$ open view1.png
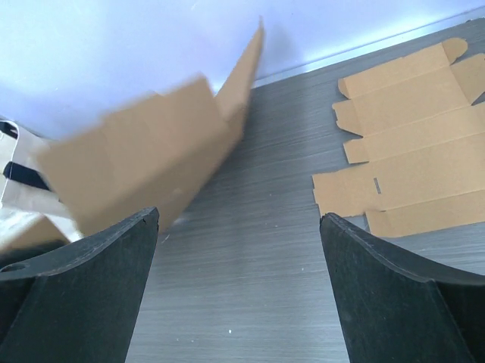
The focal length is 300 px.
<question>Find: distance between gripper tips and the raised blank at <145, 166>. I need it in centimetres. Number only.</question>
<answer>24.3</answer>
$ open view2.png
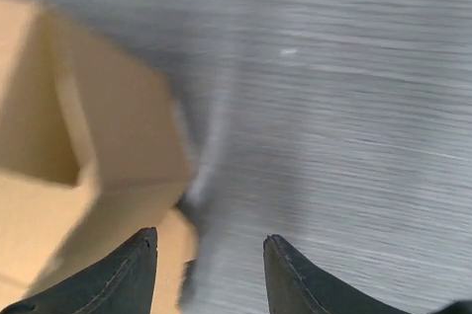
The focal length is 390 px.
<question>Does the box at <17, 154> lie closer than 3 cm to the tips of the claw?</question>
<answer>Nope</answer>
